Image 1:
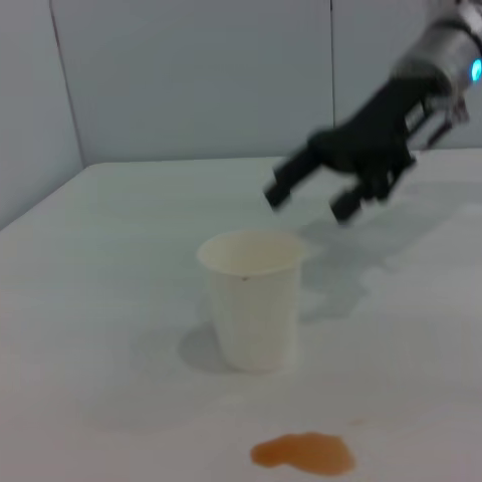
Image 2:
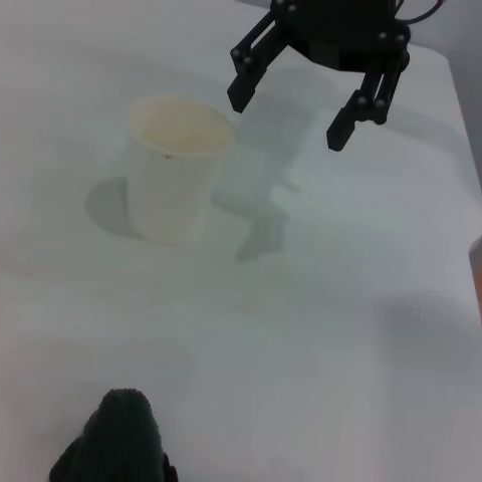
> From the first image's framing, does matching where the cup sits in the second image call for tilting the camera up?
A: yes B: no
B
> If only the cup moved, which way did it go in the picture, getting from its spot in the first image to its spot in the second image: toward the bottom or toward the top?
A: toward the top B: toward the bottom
A
